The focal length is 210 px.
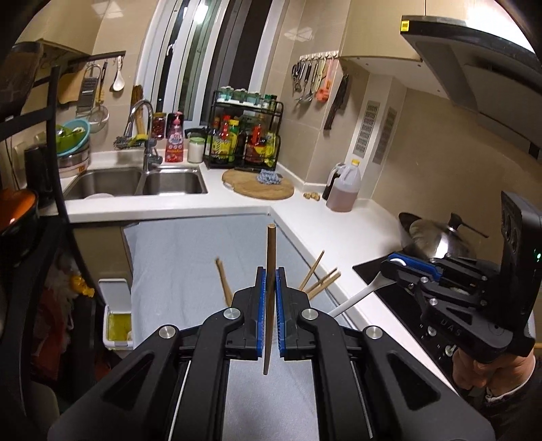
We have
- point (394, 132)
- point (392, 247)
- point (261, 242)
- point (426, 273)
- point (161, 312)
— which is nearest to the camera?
point (426, 273)

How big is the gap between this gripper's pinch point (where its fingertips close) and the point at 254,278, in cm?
44.0

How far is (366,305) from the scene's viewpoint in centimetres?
46.9

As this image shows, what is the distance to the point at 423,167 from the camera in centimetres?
75.4

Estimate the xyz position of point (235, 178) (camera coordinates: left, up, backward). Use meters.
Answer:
(0.167, 0.194, -0.954)

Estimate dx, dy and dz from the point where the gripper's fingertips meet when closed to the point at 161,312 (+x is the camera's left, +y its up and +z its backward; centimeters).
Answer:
(24.9, -17.2, -25.8)

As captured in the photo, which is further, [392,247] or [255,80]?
[255,80]

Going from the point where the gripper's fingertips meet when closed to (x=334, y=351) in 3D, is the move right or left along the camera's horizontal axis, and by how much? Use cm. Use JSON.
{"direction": "right", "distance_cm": 2.2}

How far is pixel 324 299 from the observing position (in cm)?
52.8

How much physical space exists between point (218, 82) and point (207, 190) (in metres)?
0.740

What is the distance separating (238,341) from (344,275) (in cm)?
55.0

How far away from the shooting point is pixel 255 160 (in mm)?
1152

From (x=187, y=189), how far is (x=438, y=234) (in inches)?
43.82

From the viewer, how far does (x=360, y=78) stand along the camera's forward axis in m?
0.776

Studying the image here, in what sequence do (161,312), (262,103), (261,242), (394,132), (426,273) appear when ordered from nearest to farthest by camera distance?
1. (426,273)
2. (161,312)
3. (261,242)
4. (394,132)
5. (262,103)

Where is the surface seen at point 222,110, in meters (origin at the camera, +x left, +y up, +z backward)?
(0.271, 0.609, -1.014)

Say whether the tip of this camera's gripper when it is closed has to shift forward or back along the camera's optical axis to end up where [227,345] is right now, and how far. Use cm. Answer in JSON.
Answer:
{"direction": "back", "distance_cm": 6.6}

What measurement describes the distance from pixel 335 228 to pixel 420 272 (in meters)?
0.658

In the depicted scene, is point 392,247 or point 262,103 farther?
point 262,103

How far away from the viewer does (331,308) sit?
50.6 cm

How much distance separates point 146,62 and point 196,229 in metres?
1.060

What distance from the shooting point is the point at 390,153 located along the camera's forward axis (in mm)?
911

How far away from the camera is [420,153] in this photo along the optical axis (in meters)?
0.758

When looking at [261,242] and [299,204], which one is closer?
[261,242]

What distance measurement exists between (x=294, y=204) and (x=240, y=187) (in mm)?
246

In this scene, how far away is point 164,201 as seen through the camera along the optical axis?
688 mm

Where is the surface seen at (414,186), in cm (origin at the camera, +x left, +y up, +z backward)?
(-68.0, 16.0, -81.0)
